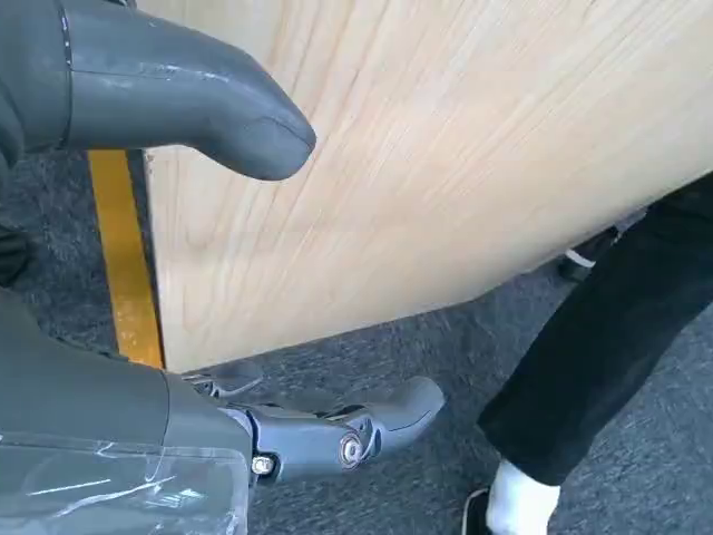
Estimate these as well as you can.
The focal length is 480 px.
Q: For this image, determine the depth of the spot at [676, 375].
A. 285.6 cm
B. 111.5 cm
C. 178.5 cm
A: B
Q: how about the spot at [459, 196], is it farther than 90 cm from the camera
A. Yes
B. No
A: B
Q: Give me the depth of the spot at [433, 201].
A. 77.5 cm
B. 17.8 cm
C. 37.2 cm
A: C
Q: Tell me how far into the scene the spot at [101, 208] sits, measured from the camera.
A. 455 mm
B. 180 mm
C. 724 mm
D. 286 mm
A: C
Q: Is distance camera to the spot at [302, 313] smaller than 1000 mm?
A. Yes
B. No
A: A
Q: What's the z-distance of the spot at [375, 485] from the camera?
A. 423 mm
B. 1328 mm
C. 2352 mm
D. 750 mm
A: D
